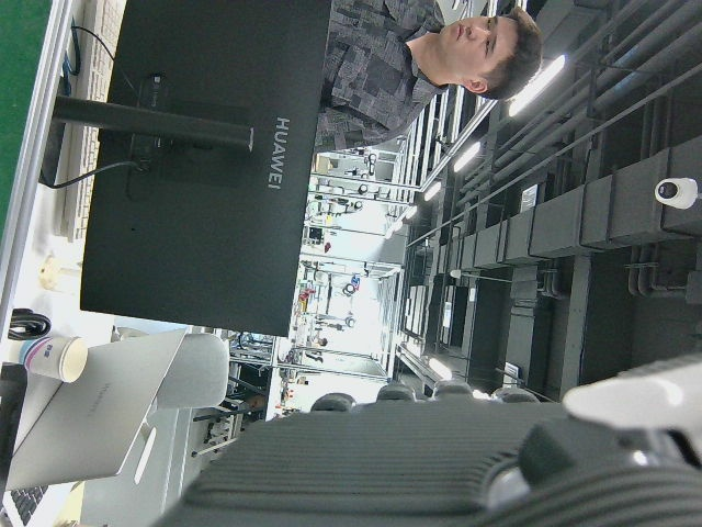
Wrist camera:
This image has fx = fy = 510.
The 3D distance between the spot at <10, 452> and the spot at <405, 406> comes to 813 mm.
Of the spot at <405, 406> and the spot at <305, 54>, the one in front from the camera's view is the spot at <405, 406>.
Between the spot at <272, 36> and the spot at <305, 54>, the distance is 55 mm.
